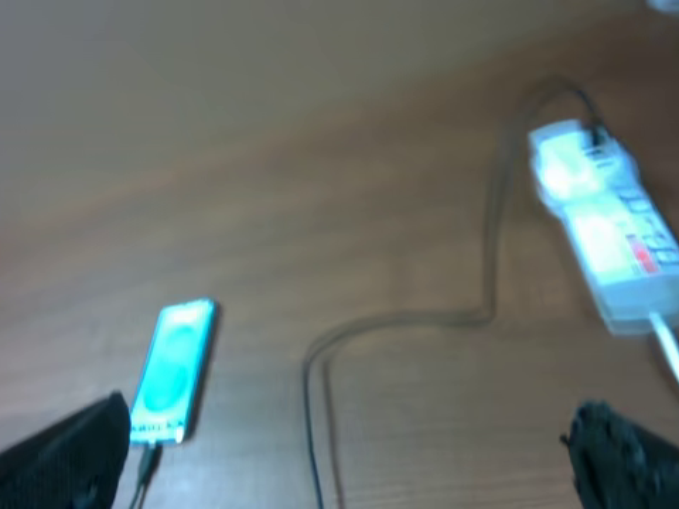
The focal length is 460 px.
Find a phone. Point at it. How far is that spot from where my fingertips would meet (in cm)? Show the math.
Where the fingertips would meet: at (349, 421), depth ≈ 9.5 cm
Phone: at (171, 383), depth ≈ 43.7 cm
Forward = object depth - fingertip depth = 43.7 - 9.5 = 34.2 cm
Right of the fingertips ≈ -17.0 cm
Down from the fingertips ≈ 9.0 cm
Distance = √(forward² + right² + down²) = √(34.2² + (-17.0)² + 9.0²) = 39.2 cm
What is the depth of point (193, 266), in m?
0.547
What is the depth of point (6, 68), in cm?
59.3
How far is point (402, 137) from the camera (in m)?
0.564
